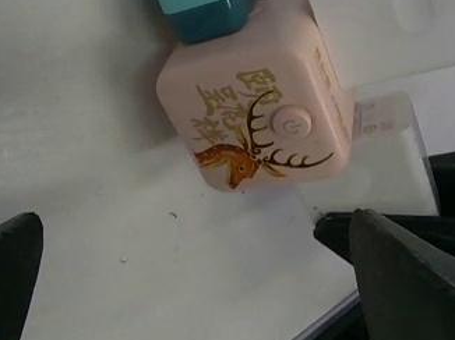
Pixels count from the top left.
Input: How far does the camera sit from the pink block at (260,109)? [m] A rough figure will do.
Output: 0.18
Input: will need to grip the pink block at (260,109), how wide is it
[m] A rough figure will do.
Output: 0.06
